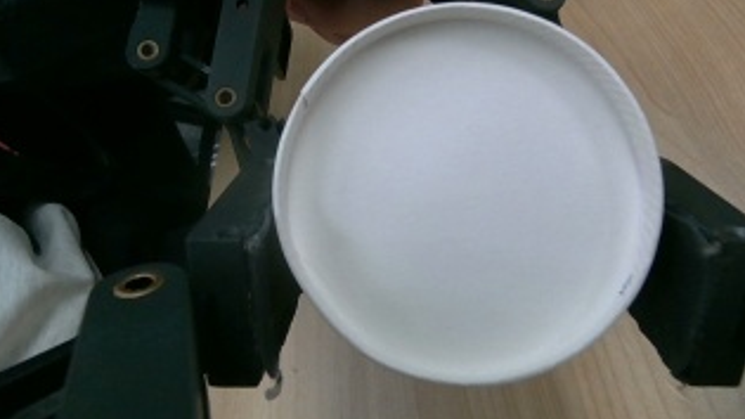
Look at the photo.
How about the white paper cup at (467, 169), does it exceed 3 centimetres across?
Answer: Yep.
